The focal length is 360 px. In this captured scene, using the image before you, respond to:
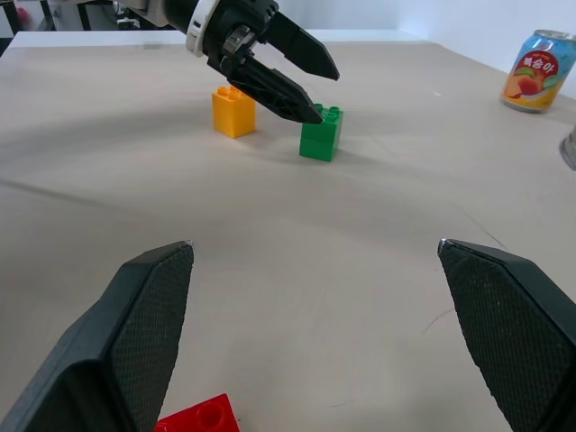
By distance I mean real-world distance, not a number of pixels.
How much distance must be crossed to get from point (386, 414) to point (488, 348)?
0.10 meters

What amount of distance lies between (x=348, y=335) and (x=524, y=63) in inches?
19.34

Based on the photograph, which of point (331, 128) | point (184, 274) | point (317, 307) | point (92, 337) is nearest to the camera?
point (92, 337)

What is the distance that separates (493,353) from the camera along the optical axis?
7.8 cm

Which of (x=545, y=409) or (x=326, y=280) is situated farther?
(x=326, y=280)

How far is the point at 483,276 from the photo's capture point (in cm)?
8.1

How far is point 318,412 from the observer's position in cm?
16.0

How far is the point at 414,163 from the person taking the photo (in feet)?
1.18

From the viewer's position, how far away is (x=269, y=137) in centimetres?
37.6

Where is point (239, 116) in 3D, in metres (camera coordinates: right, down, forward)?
(-0.049, -0.101, 0.359)

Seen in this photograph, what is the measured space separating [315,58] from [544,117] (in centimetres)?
39.4

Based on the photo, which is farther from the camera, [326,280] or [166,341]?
[326,280]

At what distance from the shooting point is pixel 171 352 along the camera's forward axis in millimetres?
82

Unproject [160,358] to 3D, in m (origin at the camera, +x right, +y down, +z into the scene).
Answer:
(-0.027, 0.030, 0.075)

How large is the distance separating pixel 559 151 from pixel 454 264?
0.43 m

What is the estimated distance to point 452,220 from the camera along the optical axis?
0.29 meters

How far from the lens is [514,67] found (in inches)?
19.80

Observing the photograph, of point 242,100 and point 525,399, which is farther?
point 242,100

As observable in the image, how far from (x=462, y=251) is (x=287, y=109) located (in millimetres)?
235

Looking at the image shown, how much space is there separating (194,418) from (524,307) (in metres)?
0.12

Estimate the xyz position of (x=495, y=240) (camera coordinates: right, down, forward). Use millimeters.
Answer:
(159, 19, 273)

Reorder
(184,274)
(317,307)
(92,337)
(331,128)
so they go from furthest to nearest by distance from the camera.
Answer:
(331,128)
(317,307)
(184,274)
(92,337)

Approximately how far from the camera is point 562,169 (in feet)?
1.25
